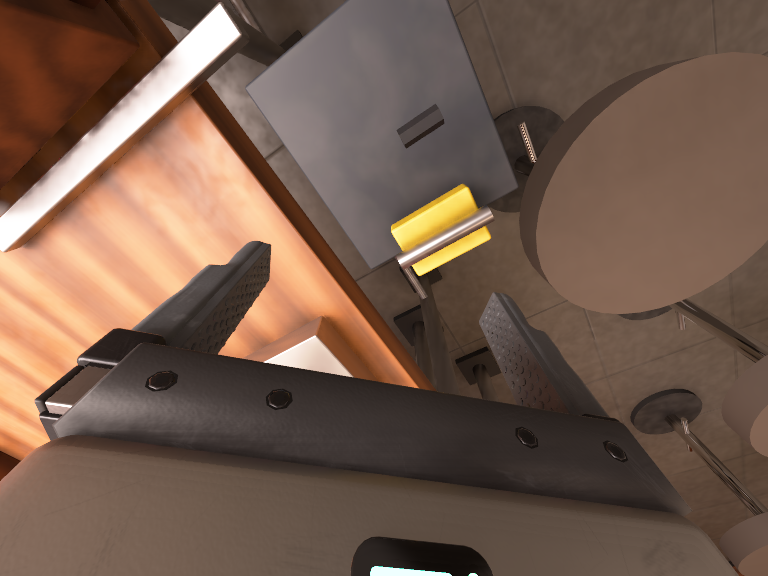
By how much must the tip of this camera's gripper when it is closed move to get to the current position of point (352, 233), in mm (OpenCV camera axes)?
(-22, -39, 67)

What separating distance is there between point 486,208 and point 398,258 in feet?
0.203

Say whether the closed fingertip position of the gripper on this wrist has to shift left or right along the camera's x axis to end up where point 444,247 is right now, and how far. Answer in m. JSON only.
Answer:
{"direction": "right", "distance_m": 0.040}

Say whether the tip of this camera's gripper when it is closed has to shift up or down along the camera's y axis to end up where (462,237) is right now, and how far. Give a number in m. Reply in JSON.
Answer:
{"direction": "up", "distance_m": 0.031}

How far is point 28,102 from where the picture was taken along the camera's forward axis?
0.587 ft

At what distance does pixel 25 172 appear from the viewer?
0.248 meters

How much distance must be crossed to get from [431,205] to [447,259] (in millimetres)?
39

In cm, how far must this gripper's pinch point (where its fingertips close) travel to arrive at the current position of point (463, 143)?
11.0

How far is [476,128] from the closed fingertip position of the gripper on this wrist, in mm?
118

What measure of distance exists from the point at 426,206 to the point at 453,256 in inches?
1.52

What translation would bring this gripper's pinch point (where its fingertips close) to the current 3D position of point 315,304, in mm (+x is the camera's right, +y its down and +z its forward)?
(-69, 18, 156)

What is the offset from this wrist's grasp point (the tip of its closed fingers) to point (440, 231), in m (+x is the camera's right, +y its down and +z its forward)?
(0.037, -0.035, 0.039)

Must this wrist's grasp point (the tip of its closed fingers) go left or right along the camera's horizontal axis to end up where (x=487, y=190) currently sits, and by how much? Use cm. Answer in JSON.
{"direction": "right", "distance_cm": 7.1}

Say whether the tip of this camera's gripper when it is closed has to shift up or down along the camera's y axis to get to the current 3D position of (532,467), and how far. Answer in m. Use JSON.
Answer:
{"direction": "down", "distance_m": 0.035}

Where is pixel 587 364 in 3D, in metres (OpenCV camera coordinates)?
(1.081, 0.406, 1.603)

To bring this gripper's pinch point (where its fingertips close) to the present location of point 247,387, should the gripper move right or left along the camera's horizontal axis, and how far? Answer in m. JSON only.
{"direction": "left", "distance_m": 0.025}

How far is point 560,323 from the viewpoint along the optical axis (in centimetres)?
147.5

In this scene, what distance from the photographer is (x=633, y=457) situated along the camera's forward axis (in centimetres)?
6.5

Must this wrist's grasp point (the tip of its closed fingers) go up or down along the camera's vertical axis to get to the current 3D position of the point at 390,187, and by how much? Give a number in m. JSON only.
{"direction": "up", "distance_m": 0.067}

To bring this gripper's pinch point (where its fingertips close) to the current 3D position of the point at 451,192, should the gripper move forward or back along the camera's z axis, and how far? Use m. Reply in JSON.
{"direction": "forward", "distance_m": 0.041}
